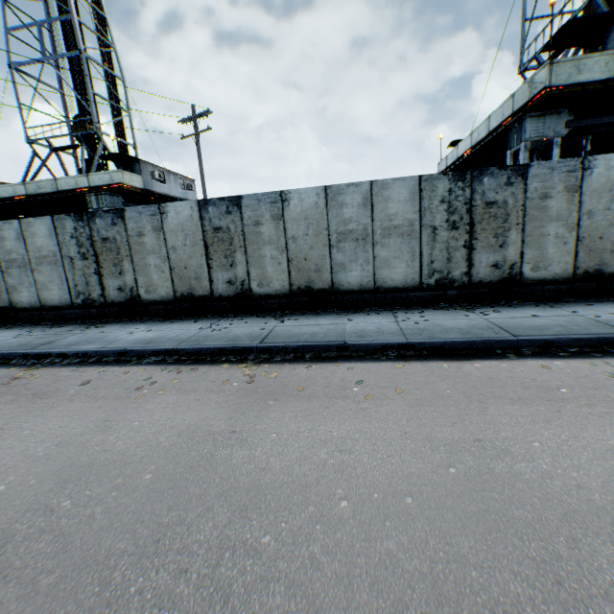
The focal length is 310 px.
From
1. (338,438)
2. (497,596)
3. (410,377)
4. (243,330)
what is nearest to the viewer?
(497,596)

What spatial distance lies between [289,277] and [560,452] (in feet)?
23.0

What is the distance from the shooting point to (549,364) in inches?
189

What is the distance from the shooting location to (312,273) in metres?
8.77

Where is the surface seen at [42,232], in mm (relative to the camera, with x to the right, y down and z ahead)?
(-8434, -2373, 9797)

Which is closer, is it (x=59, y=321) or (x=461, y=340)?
(x=461, y=340)

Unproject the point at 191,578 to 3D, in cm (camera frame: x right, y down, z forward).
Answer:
(-77, 180, 204)

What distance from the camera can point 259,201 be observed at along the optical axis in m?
8.57

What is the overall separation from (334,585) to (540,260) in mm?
8754

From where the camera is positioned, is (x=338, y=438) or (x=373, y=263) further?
(x=373, y=263)

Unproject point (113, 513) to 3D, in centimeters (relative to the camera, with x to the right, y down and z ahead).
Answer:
(-165, 176, 261)

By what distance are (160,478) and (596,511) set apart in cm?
365

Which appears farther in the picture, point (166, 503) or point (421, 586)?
point (166, 503)

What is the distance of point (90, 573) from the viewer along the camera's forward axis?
83.7 inches

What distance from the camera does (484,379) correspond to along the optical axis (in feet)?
14.6

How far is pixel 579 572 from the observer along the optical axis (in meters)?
1.90

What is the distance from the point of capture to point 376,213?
8172mm

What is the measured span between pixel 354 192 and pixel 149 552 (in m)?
8.00

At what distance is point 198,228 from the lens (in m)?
9.00

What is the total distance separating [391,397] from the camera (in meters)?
4.16

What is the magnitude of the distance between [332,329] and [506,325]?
354cm

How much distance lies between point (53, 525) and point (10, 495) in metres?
0.81

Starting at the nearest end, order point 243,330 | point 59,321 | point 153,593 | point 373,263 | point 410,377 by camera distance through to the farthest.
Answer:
point 153,593
point 410,377
point 243,330
point 373,263
point 59,321
